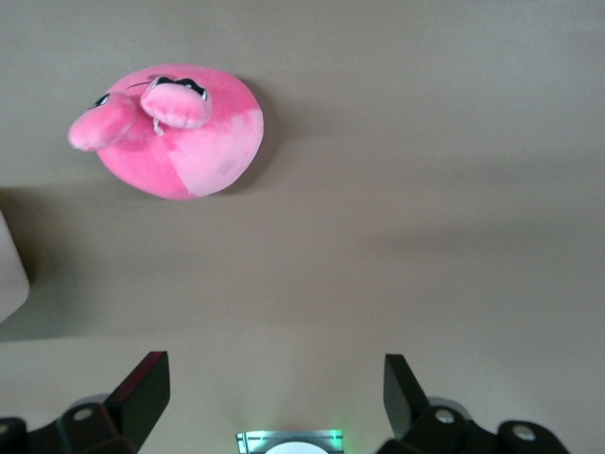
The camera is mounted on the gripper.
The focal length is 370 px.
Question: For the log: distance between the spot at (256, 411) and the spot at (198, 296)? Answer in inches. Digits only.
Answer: 9.9

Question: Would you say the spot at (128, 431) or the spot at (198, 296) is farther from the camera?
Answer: spot at (198, 296)

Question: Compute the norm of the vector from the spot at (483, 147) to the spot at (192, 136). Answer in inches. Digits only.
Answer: 14.6

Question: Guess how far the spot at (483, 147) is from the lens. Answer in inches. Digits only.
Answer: 19.1

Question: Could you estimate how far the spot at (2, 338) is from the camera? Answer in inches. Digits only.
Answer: 24.2

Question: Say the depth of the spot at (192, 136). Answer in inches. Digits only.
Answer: 13.8

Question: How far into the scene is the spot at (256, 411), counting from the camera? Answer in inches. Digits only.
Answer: 25.8

